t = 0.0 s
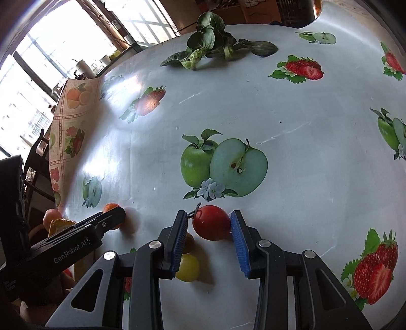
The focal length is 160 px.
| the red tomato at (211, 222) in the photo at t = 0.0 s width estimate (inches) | 1.1 |
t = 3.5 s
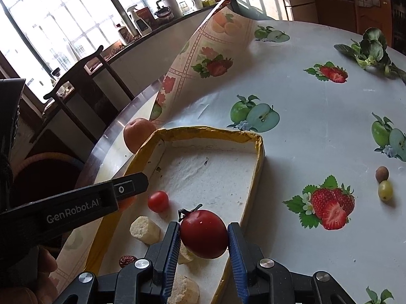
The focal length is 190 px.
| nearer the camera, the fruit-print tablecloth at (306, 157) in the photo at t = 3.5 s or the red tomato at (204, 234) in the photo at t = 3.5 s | red tomato |
